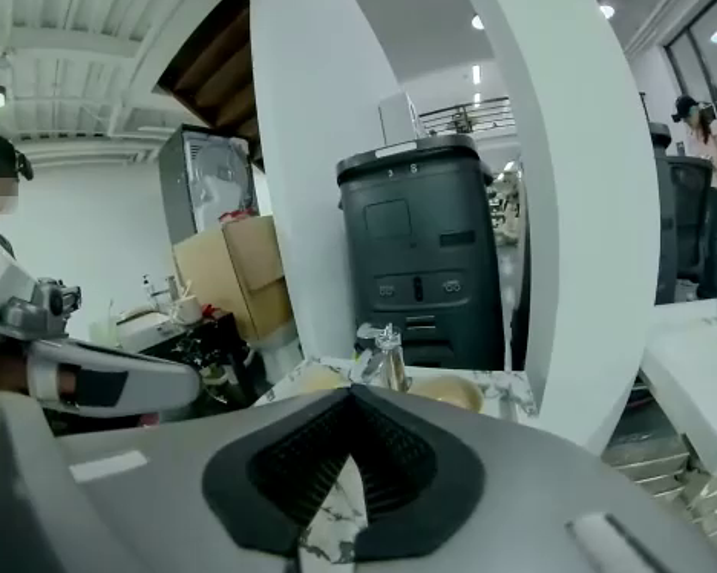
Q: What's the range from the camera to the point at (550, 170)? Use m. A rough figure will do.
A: about 0.30 m
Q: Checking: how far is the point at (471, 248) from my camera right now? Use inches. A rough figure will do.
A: about 28 in
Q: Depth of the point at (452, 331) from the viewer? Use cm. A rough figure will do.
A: about 79 cm
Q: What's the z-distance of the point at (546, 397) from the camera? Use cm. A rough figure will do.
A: about 38 cm
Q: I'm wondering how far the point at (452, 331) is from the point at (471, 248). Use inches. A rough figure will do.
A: about 12 in
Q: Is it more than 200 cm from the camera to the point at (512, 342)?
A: no
